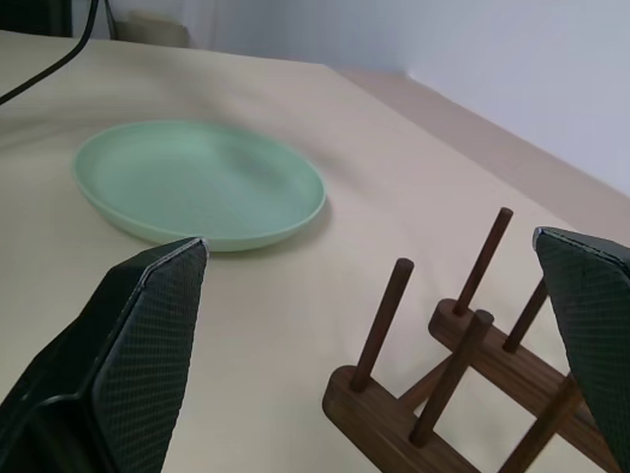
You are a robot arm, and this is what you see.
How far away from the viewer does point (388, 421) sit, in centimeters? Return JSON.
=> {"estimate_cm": 22.6}
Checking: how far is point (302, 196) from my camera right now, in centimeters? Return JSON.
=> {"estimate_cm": 40.5}
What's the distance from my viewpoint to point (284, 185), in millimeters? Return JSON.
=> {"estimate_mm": 416}
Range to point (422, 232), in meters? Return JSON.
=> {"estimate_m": 0.407}
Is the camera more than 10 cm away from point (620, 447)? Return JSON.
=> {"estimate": false}
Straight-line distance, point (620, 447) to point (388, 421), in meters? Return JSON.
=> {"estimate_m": 0.163}
